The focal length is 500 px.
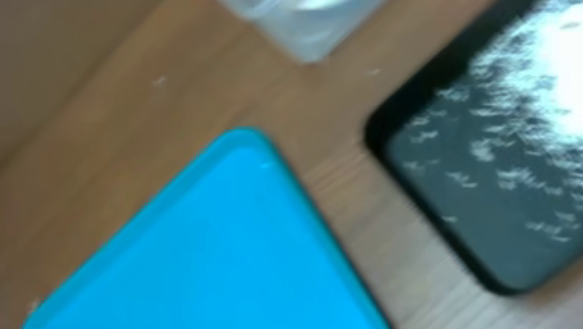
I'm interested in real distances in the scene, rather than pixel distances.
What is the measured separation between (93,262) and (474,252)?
0.423m

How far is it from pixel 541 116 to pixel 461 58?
0.081 metres

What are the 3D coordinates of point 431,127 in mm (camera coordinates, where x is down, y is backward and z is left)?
(-32, -427, -122)

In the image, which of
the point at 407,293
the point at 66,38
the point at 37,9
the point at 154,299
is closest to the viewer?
the point at 407,293

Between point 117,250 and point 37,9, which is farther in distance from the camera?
point 37,9

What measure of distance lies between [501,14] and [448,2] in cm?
6.8

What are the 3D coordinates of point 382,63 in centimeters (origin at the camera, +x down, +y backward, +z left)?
(-9.7, -47.7, -8.8)

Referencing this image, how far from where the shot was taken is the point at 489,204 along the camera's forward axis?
382 mm

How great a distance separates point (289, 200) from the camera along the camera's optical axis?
477 millimetres

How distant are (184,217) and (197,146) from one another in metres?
0.083

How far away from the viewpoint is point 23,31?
2.097 feet

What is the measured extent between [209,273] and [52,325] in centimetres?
24.5

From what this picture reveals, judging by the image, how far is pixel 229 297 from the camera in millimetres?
477

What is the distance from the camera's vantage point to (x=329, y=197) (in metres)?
0.459

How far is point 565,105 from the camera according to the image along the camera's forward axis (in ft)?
1.233

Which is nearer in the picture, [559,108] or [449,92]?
[559,108]

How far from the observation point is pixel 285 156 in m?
0.501

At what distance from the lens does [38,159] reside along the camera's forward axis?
28.65 inches

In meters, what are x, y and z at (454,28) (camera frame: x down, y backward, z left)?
(-0.123, -0.450, -0.148)

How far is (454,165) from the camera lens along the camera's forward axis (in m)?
0.406

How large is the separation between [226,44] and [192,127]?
108 mm

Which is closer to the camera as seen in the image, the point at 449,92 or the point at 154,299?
the point at 449,92

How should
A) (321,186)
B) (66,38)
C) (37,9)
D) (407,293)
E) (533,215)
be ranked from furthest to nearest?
(66,38)
(37,9)
(321,186)
(407,293)
(533,215)
